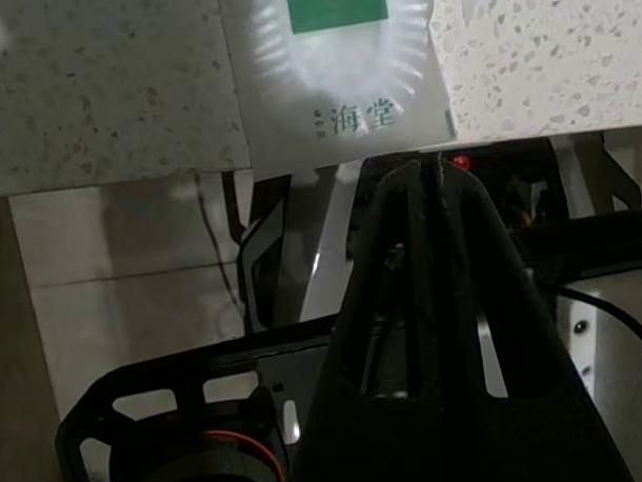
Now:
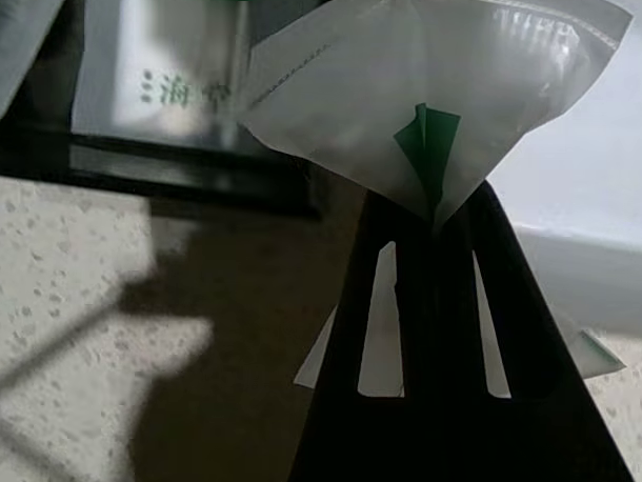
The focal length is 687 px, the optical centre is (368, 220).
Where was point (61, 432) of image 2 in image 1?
out of view
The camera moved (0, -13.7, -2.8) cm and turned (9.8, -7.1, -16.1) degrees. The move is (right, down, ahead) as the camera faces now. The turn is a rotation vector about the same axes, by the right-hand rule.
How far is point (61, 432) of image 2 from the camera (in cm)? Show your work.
Match in image 1: out of view, so can't triangulate
Depth ≈ 23.6 cm
